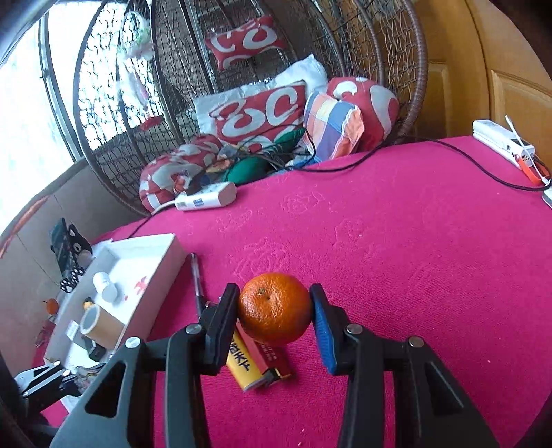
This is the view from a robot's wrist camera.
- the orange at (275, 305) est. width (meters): 0.04
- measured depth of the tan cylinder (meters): 0.18
